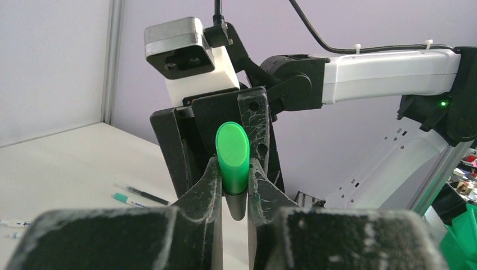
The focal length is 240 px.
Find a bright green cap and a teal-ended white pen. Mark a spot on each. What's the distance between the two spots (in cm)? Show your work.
Bright green cap: at (232, 145), depth ≈ 11.3 cm
Teal-ended white pen: at (118, 196), depth ≈ 51.4 cm
Gap across the image ≈ 28.6 cm
Depth gap = 51.4 - 11.3 = 40.1 cm
Straight-line distance = sqrt(gap across the image^2 + depth gap^2) = sqrt(28.6^2 + 40.1^2) = 49.3 cm
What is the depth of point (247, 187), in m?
0.119
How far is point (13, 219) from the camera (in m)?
0.401
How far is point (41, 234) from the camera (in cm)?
3.3
